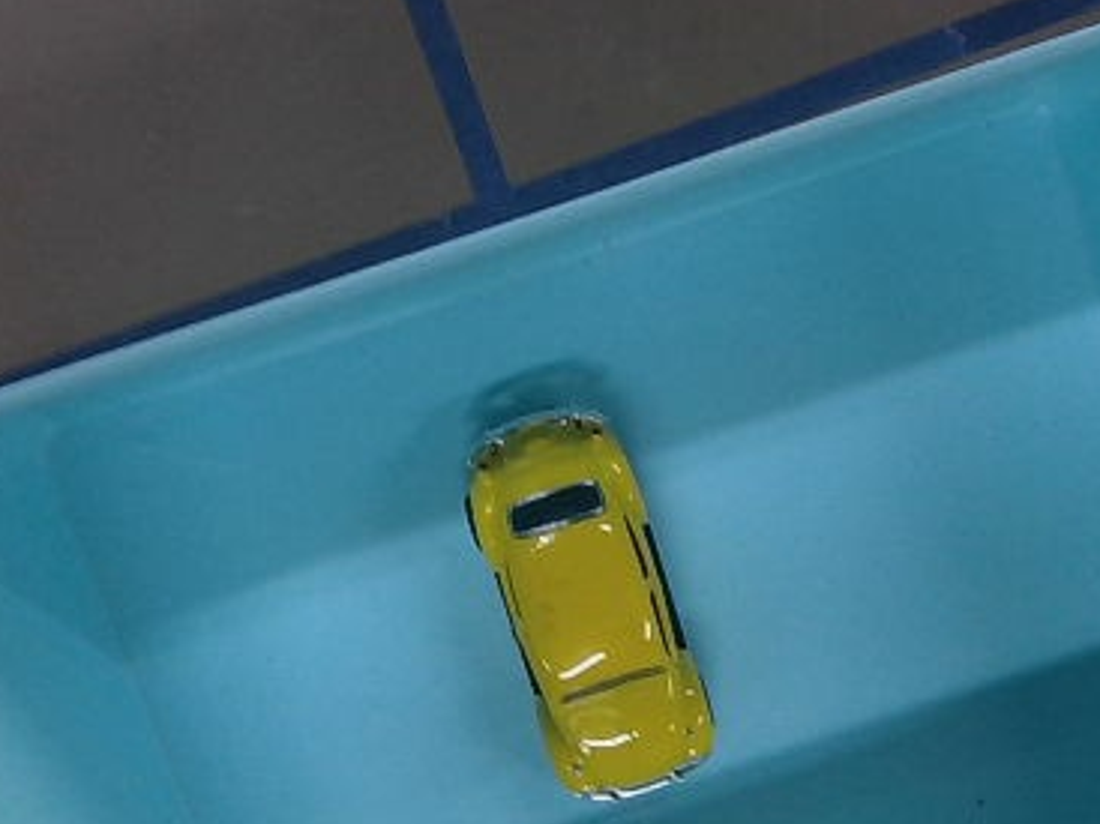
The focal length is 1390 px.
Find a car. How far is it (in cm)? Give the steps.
Position in the image: (558, 516)
Edge pixels: (525, 418), (649, 790)
Apparent size = √((649 - 525)² + (790 - 418)²) = 392 px
Physical size ≈ 11.2 cm
Distance from the camera = focal length · physical size / apparent size = 1390 · 11.2 / 392 = 39.7 cm
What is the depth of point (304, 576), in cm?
40.1
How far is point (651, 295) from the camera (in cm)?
39.4
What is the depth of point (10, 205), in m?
0.386
